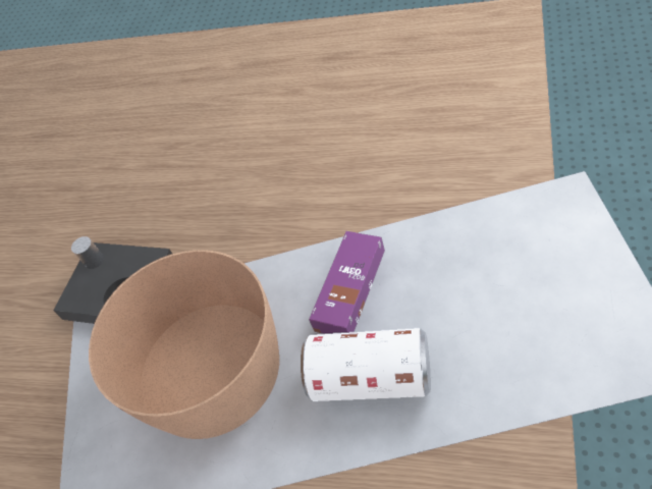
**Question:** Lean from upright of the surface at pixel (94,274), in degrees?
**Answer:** 89°

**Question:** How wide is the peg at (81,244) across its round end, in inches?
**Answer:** 1.0in

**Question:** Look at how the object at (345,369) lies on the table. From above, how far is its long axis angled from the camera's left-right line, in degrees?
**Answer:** 3°

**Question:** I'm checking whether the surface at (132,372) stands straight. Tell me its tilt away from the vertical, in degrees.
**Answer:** 11°

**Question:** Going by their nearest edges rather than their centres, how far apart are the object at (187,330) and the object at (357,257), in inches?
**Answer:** 1.5in

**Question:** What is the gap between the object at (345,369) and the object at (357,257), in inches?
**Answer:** 0.5in

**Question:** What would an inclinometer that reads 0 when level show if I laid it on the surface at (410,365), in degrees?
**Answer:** 30°

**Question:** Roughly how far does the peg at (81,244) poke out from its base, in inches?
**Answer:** 1.3in

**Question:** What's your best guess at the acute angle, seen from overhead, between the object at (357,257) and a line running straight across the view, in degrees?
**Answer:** 69°

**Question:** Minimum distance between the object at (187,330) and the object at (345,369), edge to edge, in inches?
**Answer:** 1.2in

